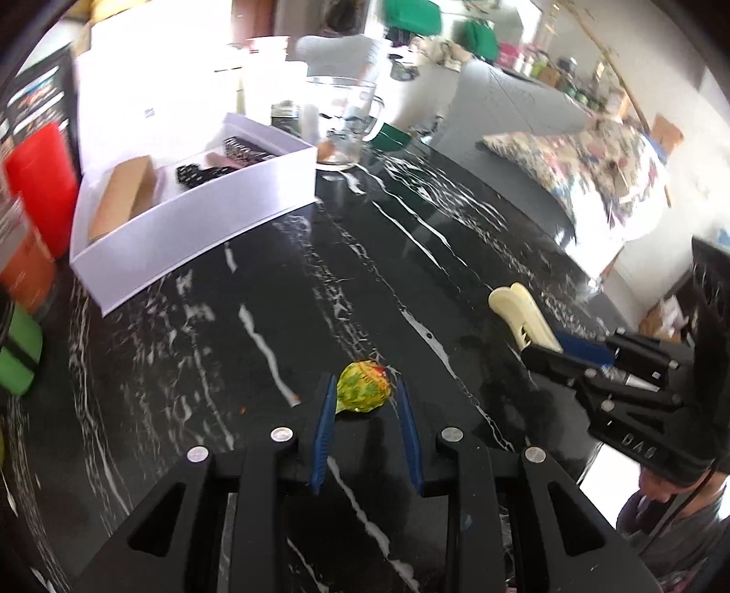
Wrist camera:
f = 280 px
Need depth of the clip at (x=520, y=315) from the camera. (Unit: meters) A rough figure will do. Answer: 0.16
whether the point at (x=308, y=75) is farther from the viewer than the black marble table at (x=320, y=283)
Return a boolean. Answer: true
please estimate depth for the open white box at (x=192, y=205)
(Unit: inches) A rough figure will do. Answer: 7
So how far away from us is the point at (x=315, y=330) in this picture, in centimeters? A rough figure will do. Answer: 18
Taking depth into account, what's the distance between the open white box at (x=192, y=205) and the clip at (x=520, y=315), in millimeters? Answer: 241
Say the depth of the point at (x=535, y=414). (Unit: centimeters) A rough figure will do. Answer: 16
